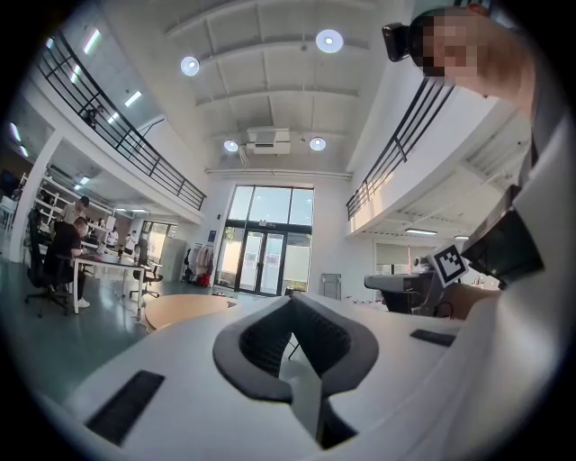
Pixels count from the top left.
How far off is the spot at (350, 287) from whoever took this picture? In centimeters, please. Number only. 389.2
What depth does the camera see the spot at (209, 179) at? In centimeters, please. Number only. 530.5
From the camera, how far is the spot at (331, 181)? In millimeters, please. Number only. 5050
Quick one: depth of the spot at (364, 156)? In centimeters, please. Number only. 347.4
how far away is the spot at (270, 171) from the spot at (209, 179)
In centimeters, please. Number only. 285.9
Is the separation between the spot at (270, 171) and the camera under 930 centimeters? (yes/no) yes
